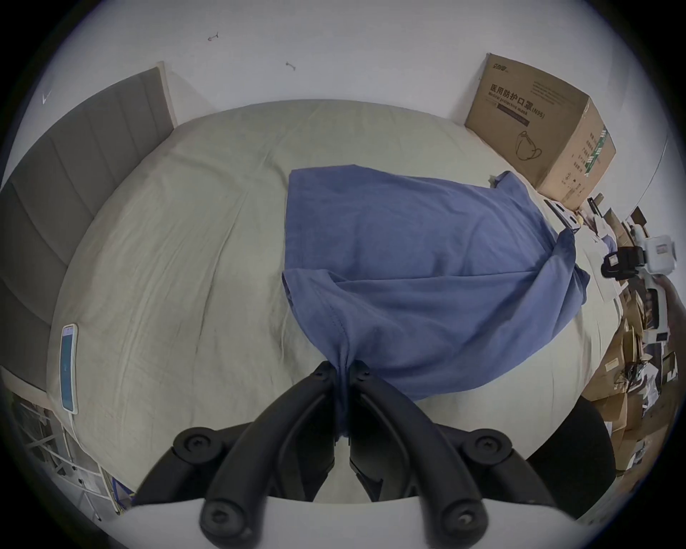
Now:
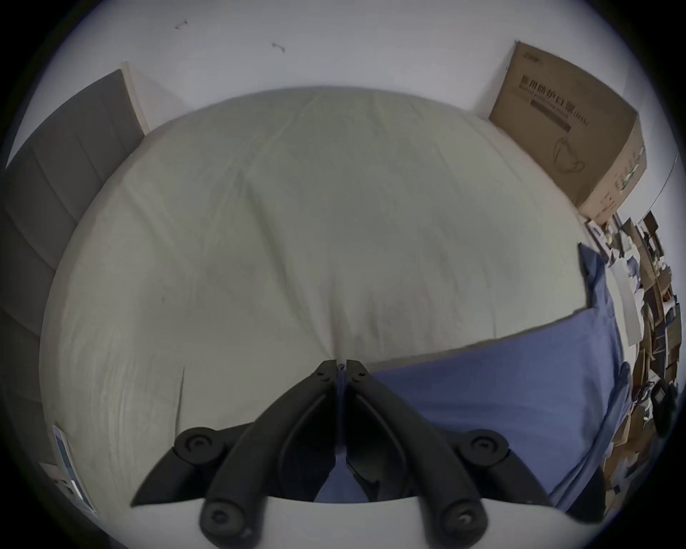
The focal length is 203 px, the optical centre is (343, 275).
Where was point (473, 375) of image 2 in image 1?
[398, 225]
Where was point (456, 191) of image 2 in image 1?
[402, 159]
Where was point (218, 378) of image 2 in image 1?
[260, 220]
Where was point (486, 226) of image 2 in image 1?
[419, 175]
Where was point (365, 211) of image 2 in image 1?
[342, 165]
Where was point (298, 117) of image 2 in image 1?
[306, 121]
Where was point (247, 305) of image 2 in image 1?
[280, 194]
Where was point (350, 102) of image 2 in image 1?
[343, 112]
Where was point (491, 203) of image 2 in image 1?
[428, 166]
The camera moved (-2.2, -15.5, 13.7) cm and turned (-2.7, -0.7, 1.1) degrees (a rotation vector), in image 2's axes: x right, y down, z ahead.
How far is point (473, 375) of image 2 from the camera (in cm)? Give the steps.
In image 1: (398, 225)
Lens distortion: too large to triangulate
Estimated depth ≈ 12.1 cm
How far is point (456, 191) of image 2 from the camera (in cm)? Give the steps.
In image 1: (402, 159)
Lens distortion: too large to triangulate
Estimated depth ≈ 22.4 cm
